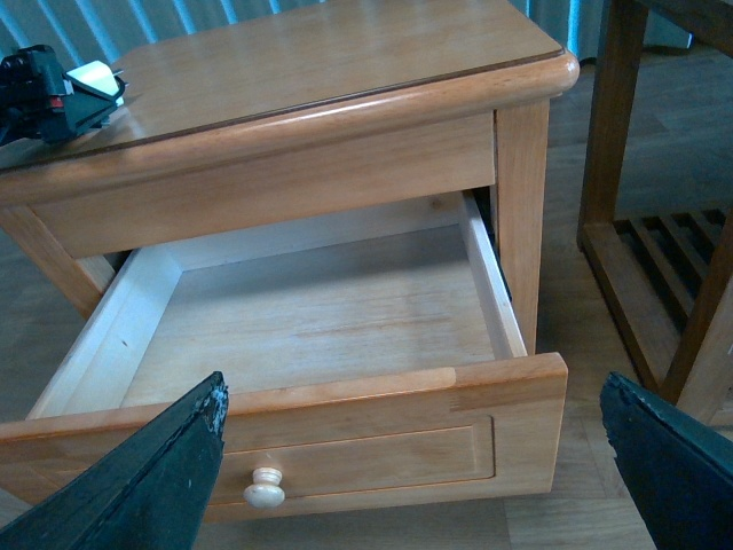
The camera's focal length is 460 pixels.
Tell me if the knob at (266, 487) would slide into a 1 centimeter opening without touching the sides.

no

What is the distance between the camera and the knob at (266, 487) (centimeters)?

27.3

